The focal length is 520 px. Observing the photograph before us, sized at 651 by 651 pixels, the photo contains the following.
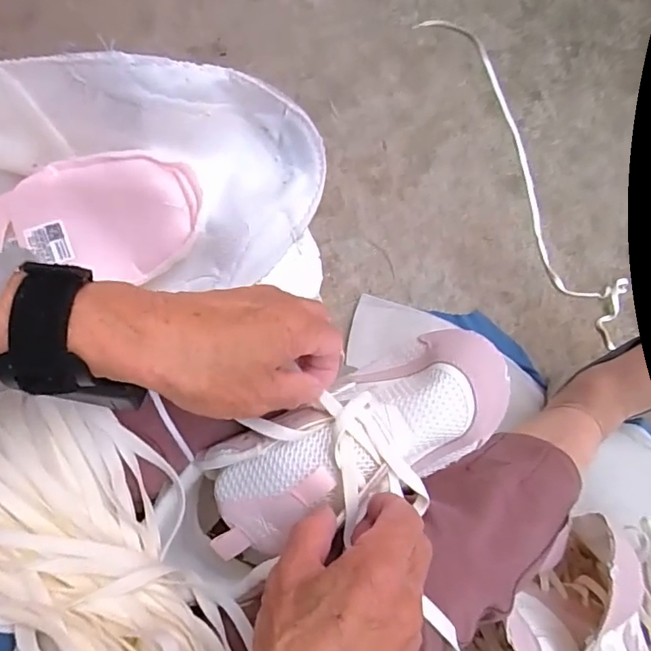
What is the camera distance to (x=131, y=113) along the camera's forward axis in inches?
11.83

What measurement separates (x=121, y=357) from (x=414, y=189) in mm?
652

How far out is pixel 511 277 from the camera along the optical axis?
29.21 inches

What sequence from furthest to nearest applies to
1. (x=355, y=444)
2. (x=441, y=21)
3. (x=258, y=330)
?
(x=441, y=21) → (x=355, y=444) → (x=258, y=330)

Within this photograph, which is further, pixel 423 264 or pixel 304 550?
pixel 423 264

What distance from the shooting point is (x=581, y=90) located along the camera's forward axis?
2.784 ft

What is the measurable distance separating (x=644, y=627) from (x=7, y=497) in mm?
521

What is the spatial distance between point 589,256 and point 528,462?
1.401 feet

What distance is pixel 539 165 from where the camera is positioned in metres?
0.804

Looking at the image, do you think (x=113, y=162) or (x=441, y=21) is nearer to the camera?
(x=113, y=162)

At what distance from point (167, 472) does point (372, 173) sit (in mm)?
591

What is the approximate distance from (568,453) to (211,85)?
0.436 metres

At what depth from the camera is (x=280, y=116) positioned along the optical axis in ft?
0.999

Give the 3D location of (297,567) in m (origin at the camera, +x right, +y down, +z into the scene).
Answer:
(-0.014, 0.118, 0.256)

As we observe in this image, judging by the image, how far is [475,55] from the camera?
2.868 feet

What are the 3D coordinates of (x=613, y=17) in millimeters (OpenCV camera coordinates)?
(492, -527, 895)

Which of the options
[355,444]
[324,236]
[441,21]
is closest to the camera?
[355,444]

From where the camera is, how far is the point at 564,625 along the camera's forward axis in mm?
458

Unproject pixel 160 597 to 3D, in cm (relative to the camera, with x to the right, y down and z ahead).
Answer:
(-9.3, 15.4, 29.6)

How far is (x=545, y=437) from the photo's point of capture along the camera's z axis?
509 millimetres

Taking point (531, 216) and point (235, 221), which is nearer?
point (235, 221)

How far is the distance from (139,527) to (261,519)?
0.238 ft

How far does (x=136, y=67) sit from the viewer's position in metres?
0.279
